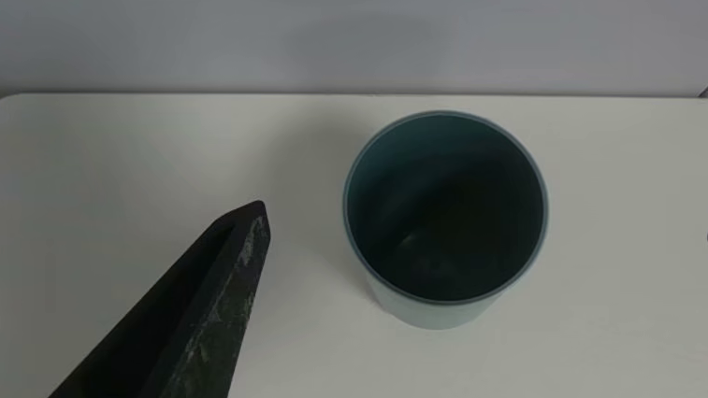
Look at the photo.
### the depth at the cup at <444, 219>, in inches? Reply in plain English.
12.4 inches or so.

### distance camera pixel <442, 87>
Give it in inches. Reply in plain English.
I'd estimate 13.1 inches.

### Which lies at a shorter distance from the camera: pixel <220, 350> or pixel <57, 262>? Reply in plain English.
I'd say pixel <220, 350>.

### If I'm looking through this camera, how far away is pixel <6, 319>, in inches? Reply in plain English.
The depth is 12.7 inches.

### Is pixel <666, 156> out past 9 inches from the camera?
Yes

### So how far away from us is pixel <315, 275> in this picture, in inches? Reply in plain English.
I'd estimate 12.4 inches.

